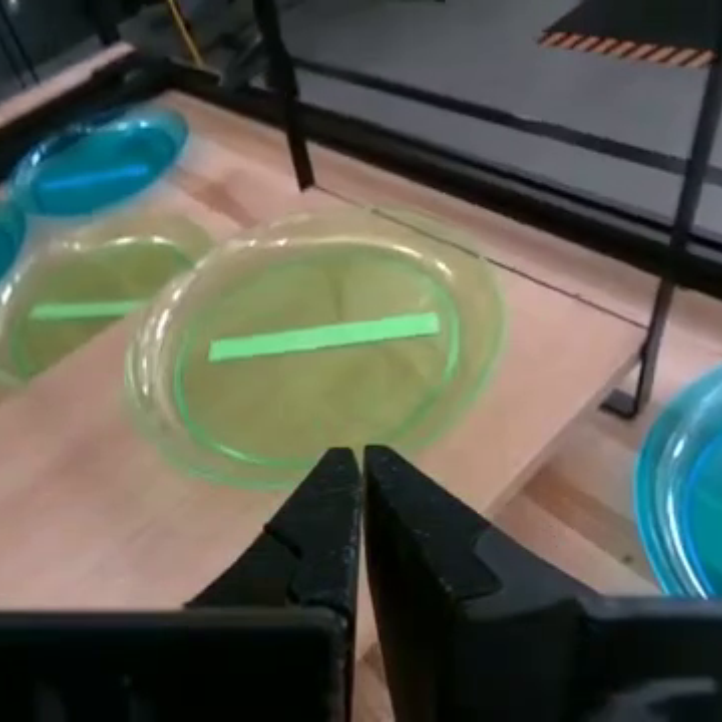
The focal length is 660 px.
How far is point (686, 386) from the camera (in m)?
0.28
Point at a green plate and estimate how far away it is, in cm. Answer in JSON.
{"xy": [317, 343], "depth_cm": 28.1}
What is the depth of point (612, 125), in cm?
191.5
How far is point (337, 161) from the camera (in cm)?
46.5
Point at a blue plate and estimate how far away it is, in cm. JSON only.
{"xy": [105, 159], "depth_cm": 55.4}
